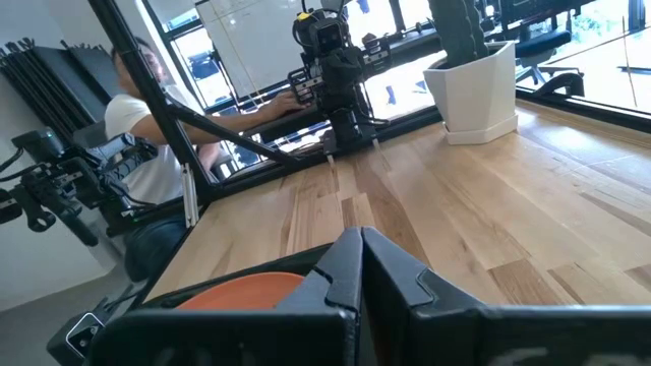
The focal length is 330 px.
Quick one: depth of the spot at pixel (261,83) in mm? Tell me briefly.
3336 millimeters.

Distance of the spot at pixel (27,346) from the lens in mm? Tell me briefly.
About 2182 millimeters.

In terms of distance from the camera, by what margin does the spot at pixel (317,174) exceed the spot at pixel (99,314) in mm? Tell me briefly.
271 millimeters more distance.

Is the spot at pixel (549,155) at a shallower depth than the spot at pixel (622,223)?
no

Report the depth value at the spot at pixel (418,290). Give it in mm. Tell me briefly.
65 millimeters from the camera.

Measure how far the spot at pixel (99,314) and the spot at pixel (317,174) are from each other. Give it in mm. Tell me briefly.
roughly 434 millimeters

